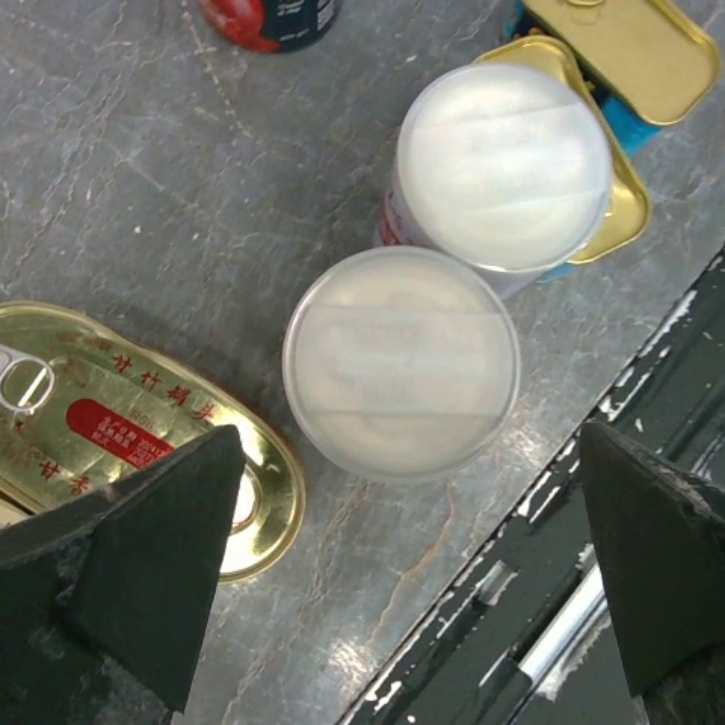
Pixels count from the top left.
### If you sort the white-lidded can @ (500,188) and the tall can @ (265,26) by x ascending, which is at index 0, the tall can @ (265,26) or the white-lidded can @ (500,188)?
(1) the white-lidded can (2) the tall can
2

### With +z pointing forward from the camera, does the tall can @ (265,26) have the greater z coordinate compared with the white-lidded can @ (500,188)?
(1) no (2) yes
2

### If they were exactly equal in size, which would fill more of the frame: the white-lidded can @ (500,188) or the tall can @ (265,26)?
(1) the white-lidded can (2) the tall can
1

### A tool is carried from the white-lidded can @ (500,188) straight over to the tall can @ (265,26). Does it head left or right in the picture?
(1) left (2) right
1

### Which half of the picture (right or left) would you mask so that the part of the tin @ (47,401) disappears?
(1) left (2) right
1

